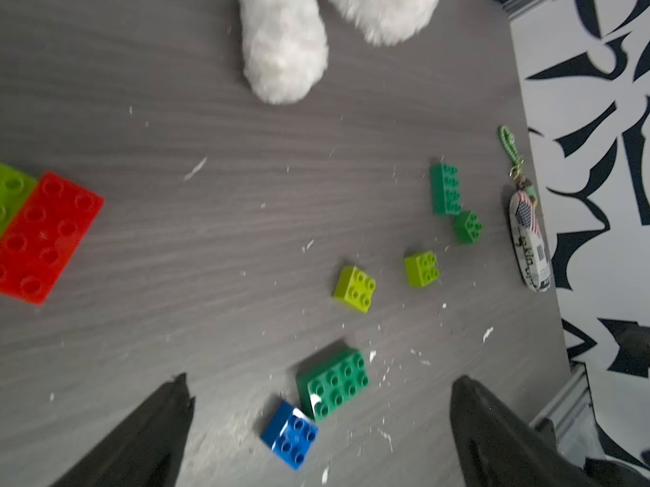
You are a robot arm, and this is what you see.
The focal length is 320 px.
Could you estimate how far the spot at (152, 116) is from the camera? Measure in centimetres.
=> Approximately 22.5cm
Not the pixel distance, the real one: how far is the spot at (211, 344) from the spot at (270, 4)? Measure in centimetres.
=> Approximately 24.4cm
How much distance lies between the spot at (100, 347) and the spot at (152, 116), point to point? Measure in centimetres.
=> Approximately 15.2cm
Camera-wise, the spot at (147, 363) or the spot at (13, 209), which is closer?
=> The spot at (13, 209)
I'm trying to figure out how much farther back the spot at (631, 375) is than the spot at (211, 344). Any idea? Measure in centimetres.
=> Approximately 42.8cm
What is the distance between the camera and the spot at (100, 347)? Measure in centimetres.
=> Approximately 19.8cm
